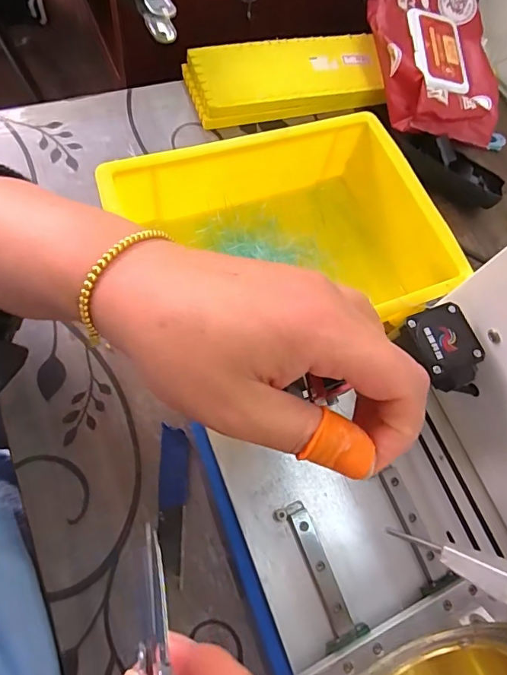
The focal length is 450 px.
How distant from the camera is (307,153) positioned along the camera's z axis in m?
0.387

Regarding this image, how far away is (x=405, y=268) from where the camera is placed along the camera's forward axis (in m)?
0.395

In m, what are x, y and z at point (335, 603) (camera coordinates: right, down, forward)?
(0.051, 0.166, 0.292)

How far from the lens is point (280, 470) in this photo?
323mm

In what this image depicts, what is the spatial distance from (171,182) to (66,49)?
74.6cm

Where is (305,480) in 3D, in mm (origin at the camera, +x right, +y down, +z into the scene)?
(37, 100, 322)

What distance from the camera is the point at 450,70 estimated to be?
0.443 meters

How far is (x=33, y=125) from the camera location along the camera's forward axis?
0.421 m

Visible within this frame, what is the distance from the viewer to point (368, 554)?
1.021 ft

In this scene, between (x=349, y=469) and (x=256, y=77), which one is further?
(x=256, y=77)

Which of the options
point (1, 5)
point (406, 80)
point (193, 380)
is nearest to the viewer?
point (193, 380)

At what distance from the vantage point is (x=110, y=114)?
438 millimetres

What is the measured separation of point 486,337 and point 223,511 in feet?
0.682

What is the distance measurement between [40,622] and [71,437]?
11.2 centimetres

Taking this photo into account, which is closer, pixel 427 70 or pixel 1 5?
pixel 427 70

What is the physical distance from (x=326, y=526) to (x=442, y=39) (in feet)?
1.596

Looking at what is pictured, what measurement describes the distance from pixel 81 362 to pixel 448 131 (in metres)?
0.406

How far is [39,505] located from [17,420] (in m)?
0.061

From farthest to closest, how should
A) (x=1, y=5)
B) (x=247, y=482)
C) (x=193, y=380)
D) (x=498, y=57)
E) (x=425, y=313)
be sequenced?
1. (x=1, y=5)
2. (x=498, y=57)
3. (x=247, y=482)
4. (x=425, y=313)
5. (x=193, y=380)

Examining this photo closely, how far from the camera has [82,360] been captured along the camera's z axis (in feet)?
1.154

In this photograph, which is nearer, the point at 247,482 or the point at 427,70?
the point at 247,482

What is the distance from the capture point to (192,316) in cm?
16.5

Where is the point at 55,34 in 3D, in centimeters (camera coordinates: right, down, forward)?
(-37.7, -57.8, 84.6)
